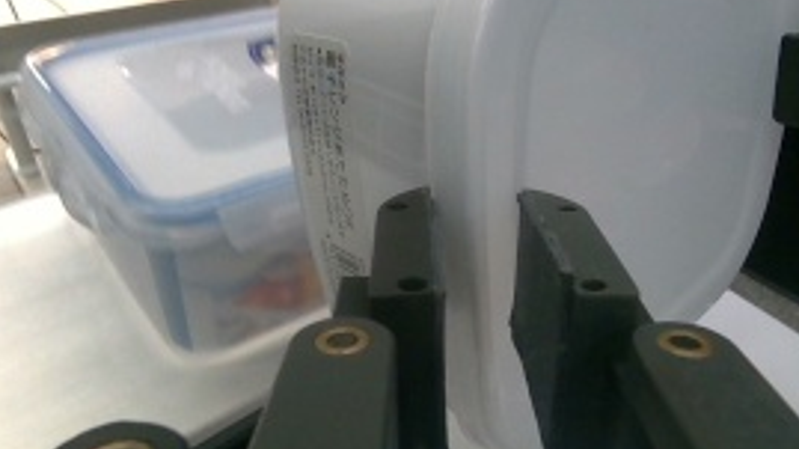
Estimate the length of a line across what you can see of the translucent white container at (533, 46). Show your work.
Actual span ≈ 14.5 cm
Edge pixels: (301, 181), (770, 181)
Span in the image = 770 - 301 = 469 px
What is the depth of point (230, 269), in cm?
19.2
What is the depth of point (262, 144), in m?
0.20
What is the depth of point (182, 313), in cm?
19.8
